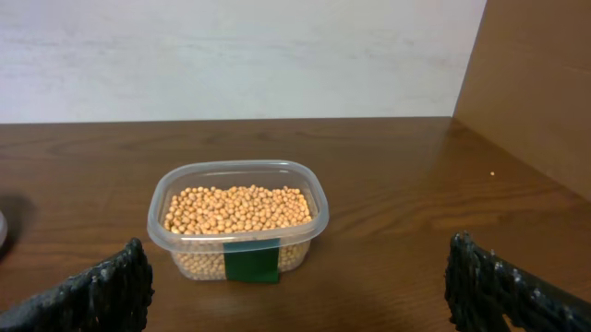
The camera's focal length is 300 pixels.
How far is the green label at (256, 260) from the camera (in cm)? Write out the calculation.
Real size ≈ 4.5 cm
Edge pixels: (224, 260), (277, 260)
Size in pixels = 277 - 224 = 53 px
Distance = focal length · real size / size in pixels = 300 · 4.5 / 53 = 25.5 cm
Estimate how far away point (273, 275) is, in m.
0.27
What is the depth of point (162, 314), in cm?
25.1
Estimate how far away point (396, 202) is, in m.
0.40
